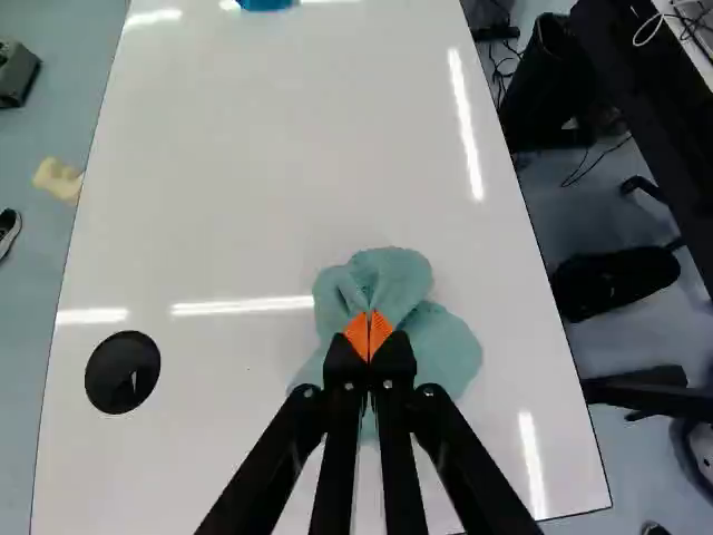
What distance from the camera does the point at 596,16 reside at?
0.604m

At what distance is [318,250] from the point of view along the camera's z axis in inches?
12.95

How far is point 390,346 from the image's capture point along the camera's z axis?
15.5 centimetres

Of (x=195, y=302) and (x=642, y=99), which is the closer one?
(x=195, y=302)

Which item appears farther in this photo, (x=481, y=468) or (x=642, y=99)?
(x=642, y=99)

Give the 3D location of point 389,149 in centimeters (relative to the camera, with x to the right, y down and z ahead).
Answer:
(3.2, -17.9, 37.0)

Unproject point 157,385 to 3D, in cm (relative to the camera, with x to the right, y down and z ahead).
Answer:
(-22.4, 11.5, 28.1)

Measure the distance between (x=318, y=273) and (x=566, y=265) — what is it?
1079 mm

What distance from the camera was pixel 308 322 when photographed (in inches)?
11.96

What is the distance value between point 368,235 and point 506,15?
6.400 ft

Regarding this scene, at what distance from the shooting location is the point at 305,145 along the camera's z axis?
370 mm

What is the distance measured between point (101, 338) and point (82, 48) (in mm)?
2348

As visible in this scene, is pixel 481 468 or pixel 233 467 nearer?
pixel 481 468

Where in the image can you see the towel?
[445, 349]

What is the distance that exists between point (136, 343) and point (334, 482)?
322 mm

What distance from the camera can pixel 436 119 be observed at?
1.263 ft

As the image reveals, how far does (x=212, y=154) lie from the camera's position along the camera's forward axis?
36.5 cm

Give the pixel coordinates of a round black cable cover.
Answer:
(124,373)

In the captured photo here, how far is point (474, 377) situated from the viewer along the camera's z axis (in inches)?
11.33
